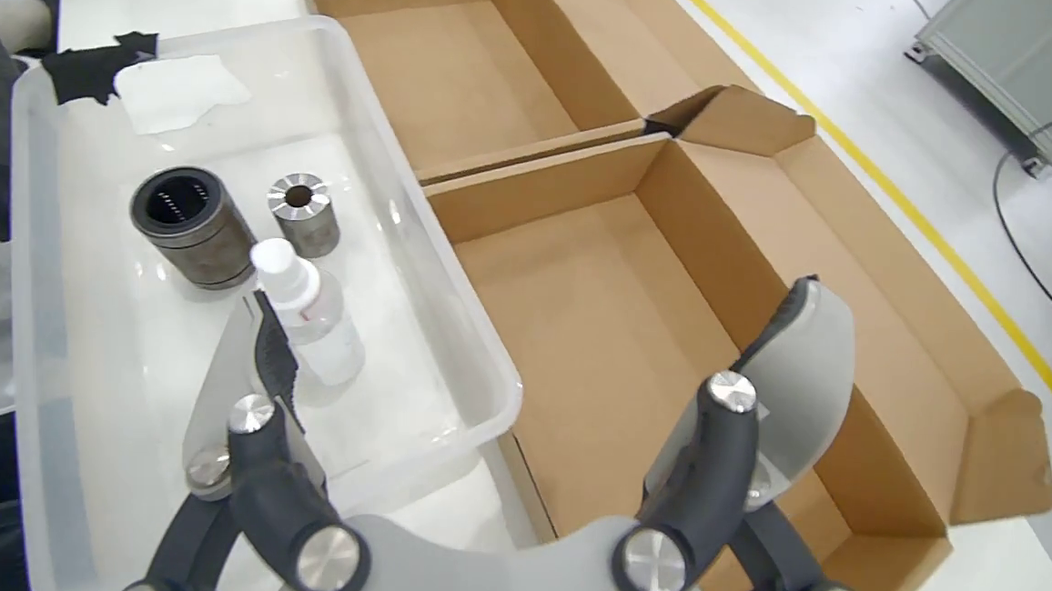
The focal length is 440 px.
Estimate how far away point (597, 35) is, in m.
0.417
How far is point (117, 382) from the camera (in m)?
0.258
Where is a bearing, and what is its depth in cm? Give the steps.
Position in the image: (189, 224)
Endpoints: (152, 177), (247, 275)
Apparent size = sqrt((247 - 152)**2 + (275 - 177)**2) = 136 px
True size ~ 8.2 cm
Depth = focal length * true size / apparent size = 440 * 8.2 / 136 = 26.5 cm
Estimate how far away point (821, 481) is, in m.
0.303
